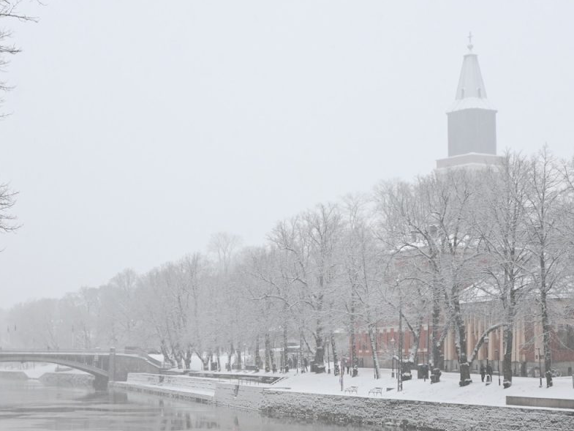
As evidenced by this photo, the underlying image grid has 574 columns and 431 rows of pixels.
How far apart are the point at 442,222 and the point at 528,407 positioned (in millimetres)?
14808

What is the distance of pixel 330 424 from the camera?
5706cm

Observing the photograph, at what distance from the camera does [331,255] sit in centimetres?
7351

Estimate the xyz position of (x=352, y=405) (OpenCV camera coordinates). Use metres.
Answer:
(3.90, 11.27, 56.85)

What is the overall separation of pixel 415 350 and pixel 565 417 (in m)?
20.7

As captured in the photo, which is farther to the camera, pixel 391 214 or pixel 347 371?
pixel 347 371

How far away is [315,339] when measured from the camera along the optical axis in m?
74.0

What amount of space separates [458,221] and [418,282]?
4422 mm

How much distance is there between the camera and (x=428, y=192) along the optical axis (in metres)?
59.0

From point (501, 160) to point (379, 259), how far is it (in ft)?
36.1

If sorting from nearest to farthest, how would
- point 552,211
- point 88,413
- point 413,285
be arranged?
point 552,211 → point 413,285 → point 88,413

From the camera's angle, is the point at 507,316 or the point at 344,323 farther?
the point at 344,323

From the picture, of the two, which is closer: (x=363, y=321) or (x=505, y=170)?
(x=505, y=170)

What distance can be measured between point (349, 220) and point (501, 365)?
18935 millimetres

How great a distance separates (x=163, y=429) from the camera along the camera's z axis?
56.4m

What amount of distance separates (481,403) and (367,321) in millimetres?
16712

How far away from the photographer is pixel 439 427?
162 ft

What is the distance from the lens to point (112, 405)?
79489mm

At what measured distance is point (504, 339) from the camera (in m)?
62.1

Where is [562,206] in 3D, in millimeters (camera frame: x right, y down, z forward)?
(13827, -439, 48196)

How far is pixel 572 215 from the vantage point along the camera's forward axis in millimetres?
44879

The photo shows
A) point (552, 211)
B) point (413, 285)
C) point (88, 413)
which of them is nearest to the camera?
point (552, 211)

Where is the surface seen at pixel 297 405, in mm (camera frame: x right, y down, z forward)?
(722, 12442, 62984)
